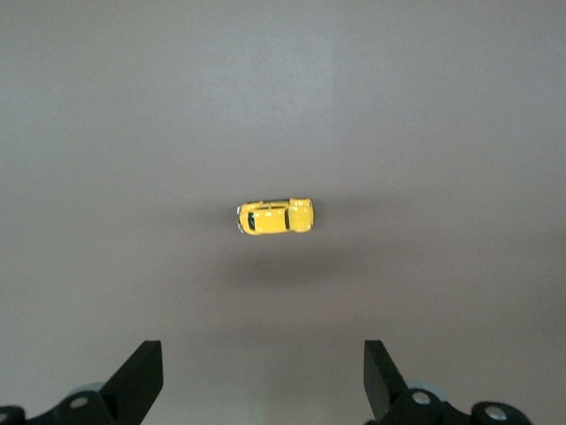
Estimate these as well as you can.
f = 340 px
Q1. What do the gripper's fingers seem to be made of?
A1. They seem to be made of black plastic or painted metal, with metal screws at the joints.

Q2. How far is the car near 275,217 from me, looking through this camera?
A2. Approx. 47.4 centimetres

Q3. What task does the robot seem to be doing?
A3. It seems to be getting ready to pick something up, with its gripper open, though a still photo can't confirm that.

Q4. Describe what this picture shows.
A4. A small yellow toy car sits on a plain gray surface, seen from above, with the two black fingers of an open gripper at the bottom of the view.

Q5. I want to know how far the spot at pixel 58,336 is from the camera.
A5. Approx. 55.4 centimetres

